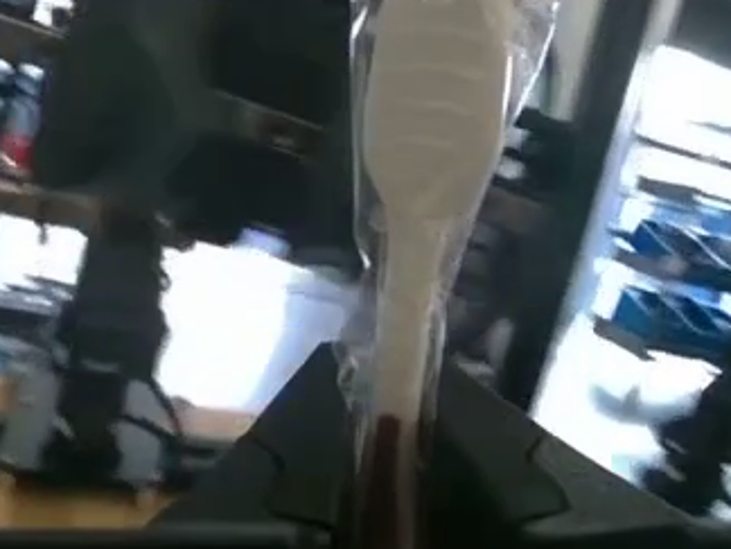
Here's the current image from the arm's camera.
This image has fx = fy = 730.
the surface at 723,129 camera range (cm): 508
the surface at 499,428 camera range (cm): 8
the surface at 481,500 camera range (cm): 7
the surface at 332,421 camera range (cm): 8
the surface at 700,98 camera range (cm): 501
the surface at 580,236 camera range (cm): 64
